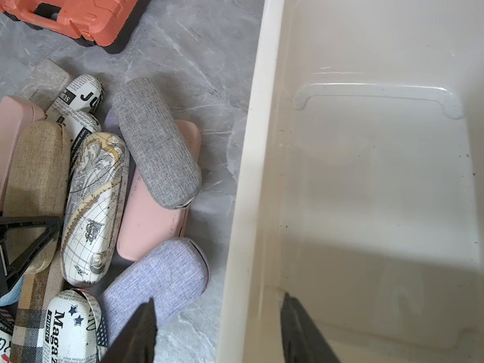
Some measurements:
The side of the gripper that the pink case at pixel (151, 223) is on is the left.
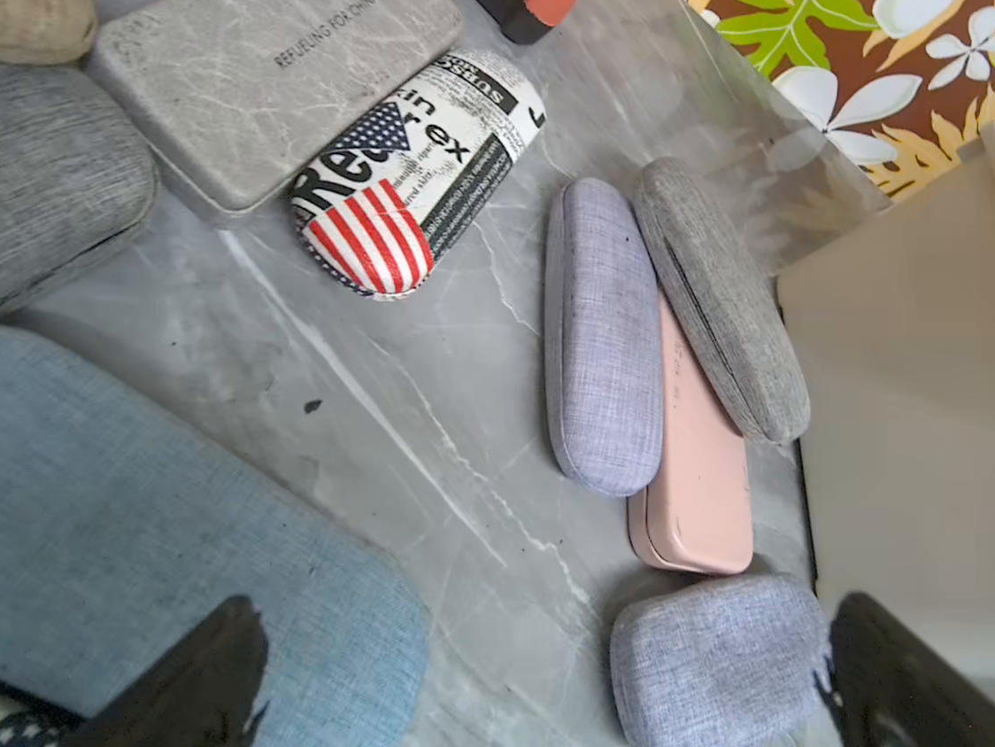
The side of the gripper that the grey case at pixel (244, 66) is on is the left.
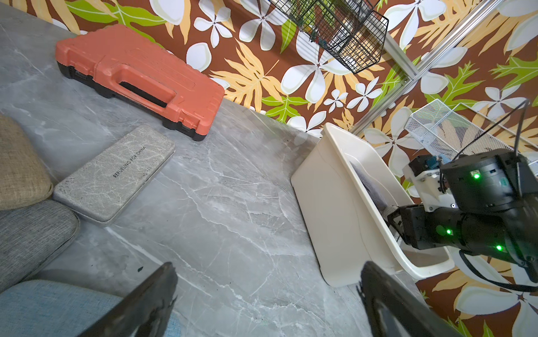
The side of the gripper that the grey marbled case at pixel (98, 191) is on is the left.
